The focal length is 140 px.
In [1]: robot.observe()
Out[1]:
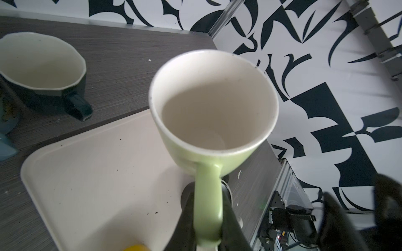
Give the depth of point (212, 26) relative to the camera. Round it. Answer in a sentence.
Point (212, 26) is at a depth of 71 cm.
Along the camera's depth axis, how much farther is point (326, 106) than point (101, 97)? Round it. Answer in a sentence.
The range offset of point (326, 106) beyond point (101, 97) is 24 cm.
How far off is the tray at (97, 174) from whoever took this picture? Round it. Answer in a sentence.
The z-distance from the camera to the tray at (97, 174) is 26 cm.
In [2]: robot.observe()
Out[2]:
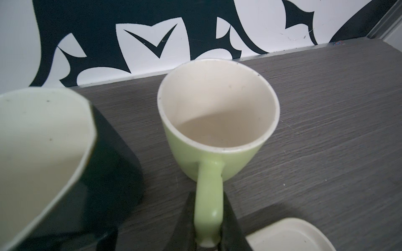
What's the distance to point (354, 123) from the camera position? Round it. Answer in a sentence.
From the viewpoint of this photo, point (354, 123) is 22 cm away.
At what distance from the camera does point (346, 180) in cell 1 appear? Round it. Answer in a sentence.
Point (346, 180) in cell 1 appears at a camera distance of 60 cm.
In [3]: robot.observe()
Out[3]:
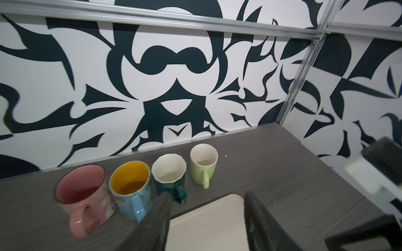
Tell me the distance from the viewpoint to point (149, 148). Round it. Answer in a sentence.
In camera coordinates, point (149, 148) has a depth of 58 cm.
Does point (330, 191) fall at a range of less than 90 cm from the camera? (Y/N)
Y.
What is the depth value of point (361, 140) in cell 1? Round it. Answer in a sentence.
The range from the camera to point (361, 140) in cell 1 is 53 cm.
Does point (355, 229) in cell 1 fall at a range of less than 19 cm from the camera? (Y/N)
Y.
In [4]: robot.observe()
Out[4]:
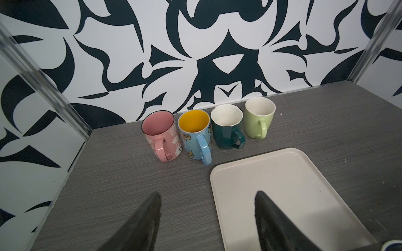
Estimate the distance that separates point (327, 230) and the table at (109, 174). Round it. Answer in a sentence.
The 3D distance between point (327, 230) and the table at (109, 174) comes to 54 cm.
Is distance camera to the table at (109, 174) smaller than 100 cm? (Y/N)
Y.
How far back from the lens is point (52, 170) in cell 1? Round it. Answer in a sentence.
Seen from the camera, point (52, 170) in cell 1 lies at a depth of 23 cm.
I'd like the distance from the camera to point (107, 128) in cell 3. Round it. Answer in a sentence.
Point (107, 128) in cell 3 lies at roughly 47 cm from the camera.
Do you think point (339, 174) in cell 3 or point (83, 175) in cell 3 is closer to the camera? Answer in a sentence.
Of point (339, 174) in cell 3 and point (83, 175) in cell 3, nearest the camera position is point (83, 175) in cell 3.
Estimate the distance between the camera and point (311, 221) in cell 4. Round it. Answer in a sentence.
Point (311, 221) in cell 4 has a depth from the camera of 29 cm.
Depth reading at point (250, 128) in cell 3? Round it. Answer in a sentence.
The distance between the lens and point (250, 128) in cell 3 is 75 cm.
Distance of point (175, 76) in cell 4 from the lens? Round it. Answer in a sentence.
The distance from the camera to point (175, 76) in cell 4 is 52 cm.
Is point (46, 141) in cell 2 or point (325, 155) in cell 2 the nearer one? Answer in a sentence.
Between point (46, 141) in cell 2 and point (325, 155) in cell 2, the one closer to the camera is point (46, 141) in cell 2.
